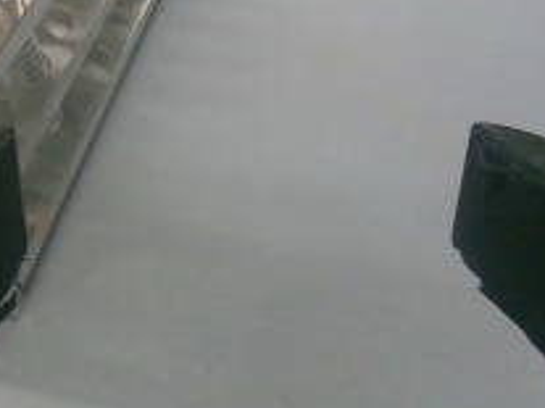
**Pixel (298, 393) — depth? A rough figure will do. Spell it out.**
Seventeen centimetres

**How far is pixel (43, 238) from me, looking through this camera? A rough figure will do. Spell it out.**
Eighteen centimetres

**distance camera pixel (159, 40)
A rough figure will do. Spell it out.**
Twenty-six centimetres

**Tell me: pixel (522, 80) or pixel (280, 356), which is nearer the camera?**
Pixel (280, 356)

